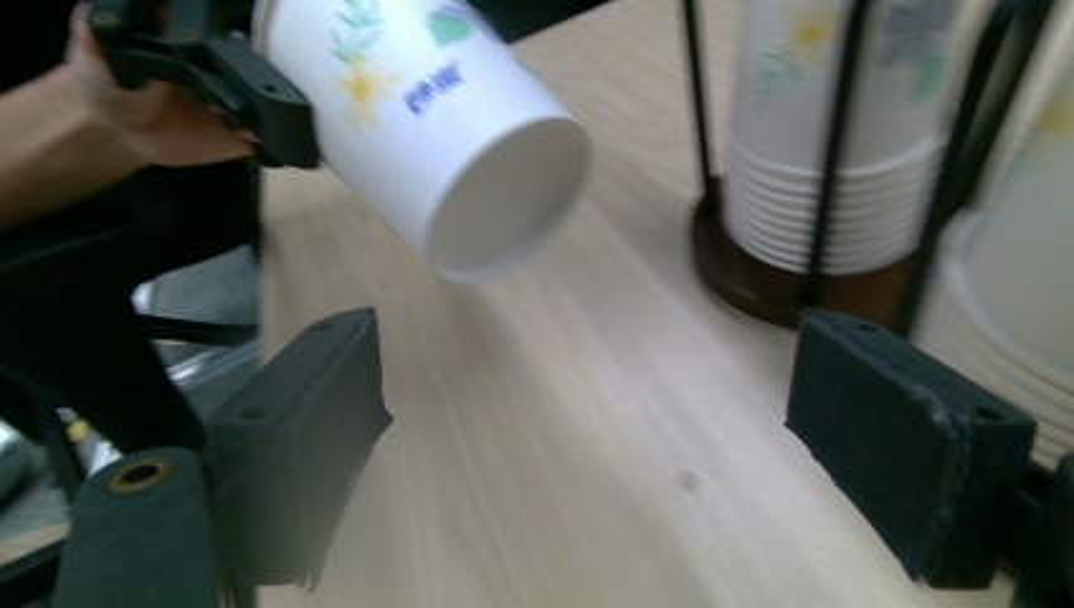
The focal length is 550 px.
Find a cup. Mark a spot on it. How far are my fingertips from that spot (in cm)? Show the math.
Where the fingertips would meet: at (579, 335), depth: about 11.2 cm
Cup: at (452, 143), depth: about 12.5 cm
Ahead = object depth - fingertip depth = 12.5 - 11.2 = 1.3 cm
Right of the fingertips: about -2.8 cm
Down from the fingertips: about -4.3 cm
Total distance = sqrt(ahead^2 + right^2 + down^2) = sqrt(1.3^2 + (-2.8)^2 + (-4.3)^2) = 5.3 cm
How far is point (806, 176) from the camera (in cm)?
17.8
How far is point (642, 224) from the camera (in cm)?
27.1
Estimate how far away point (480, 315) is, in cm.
25.8
